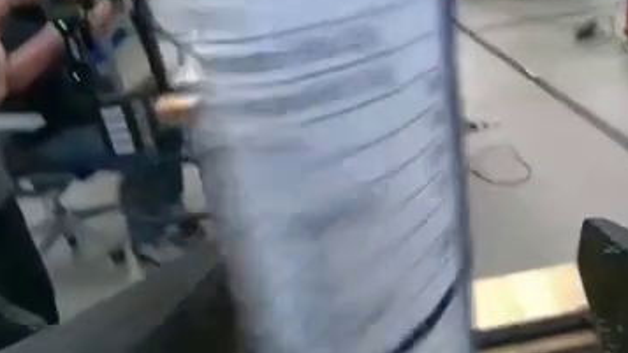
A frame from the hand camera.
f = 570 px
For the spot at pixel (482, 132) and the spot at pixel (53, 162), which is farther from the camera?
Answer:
spot at pixel (482, 132)
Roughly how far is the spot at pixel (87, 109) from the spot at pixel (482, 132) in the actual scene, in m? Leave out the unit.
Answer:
2.13
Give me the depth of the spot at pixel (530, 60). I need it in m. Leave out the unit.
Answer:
4.19
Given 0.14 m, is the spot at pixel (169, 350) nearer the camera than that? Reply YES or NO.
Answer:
YES
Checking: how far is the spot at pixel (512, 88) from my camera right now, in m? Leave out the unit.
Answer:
3.76
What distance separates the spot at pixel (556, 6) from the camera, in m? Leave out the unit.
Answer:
5.14
